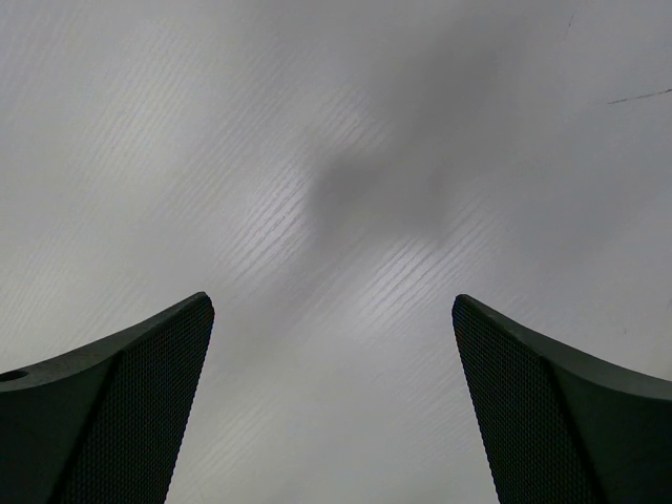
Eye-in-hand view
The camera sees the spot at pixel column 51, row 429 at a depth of 6.7 cm.
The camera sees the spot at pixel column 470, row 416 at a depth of 25.7 cm.
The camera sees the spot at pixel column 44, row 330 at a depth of 27.5 cm.
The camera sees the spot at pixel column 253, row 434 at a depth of 28.1 cm.
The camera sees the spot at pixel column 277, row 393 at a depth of 26.8 cm.
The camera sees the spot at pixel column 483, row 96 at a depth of 20.0 cm.
